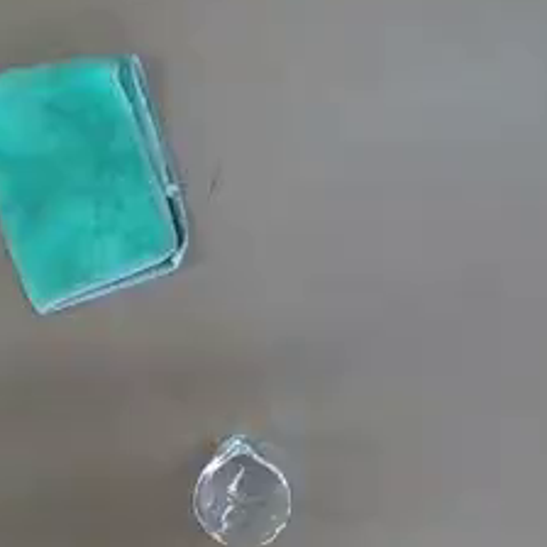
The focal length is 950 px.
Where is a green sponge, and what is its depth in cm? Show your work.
Pixel: (76, 179)
Opposite edges: (40, 64), (117, 288)
Apparent size = √((117 − 40)² + (288 − 64)²) = 237 px
Physical size ≈ 14.8 cm
Distance = focal length × physical size ÷ apparent size = 950 × 14.8 ÷ 237 = 59.3 cm
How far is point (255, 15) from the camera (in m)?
0.600
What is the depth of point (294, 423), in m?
0.638
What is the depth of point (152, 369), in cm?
63.6
